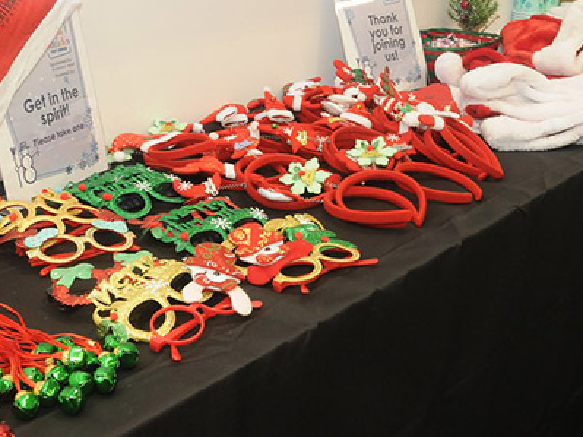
Depth comparison of the point at (117, 306) and the printed flyer @ (51, 122): the farther is the printed flyer @ (51, 122).
The white picture frame @ (379, 22) lies at roughly 2.37 meters from the camera.
From where the picture was taken, the red headband @ (380, 195) is about 1.82 meters away.
The estimated depth of the point at (85, 218) from the camera is 1.74 meters.
The z-distance from the camera to the point at (31, 5) is 1.75 meters.
The direct distance between the printed flyer @ (51, 122) and the red headband @ (380, 195) works out to 0.57 meters.
Measured from the camera, the point at (8, 228) is 1.67 meters away.
